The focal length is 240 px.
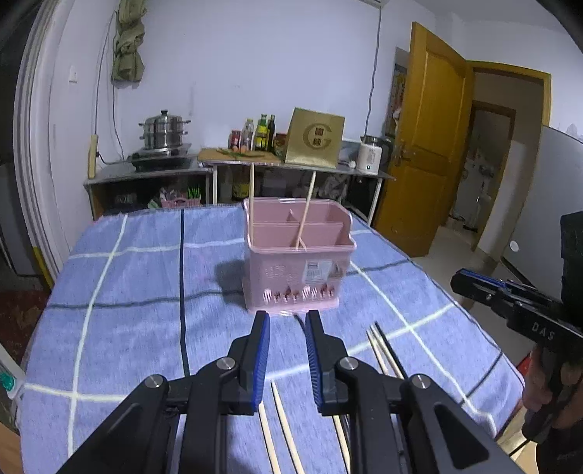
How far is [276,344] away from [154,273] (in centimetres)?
24.5

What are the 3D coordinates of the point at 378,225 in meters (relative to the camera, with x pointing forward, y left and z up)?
(1.676, -0.636, 0.094)

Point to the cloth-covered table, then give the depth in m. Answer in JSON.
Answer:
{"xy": [137, 295], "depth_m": 0.311}

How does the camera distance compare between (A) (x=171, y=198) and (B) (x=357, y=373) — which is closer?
(B) (x=357, y=373)

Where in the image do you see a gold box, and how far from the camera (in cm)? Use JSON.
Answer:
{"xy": [316, 138], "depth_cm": 120.8}

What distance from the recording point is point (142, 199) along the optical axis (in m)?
1.183

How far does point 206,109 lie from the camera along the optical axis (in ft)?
4.435

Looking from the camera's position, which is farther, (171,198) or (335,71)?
(335,71)

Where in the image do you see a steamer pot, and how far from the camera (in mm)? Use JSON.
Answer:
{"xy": [164, 134], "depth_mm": 1083}

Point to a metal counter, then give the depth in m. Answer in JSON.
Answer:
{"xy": [210, 162], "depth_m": 1.107}

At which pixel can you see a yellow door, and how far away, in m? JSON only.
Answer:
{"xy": [428, 132], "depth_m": 1.429}

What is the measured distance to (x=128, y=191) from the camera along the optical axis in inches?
44.68

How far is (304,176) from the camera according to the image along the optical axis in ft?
5.608

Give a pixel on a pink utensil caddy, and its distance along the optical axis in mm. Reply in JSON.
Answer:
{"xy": [298, 264], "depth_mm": 304}

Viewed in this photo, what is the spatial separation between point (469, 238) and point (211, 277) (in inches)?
149.63

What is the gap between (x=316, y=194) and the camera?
171.1 cm

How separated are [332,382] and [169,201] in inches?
50.73

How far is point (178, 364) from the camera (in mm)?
229

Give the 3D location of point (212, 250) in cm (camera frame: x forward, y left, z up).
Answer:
(45.5, 15.6, -2.5)

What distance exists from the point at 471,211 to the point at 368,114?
9.892 ft

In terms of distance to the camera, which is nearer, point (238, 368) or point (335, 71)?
point (238, 368)

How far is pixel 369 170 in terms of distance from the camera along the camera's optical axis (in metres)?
1.378

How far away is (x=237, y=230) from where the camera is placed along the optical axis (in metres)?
0.534
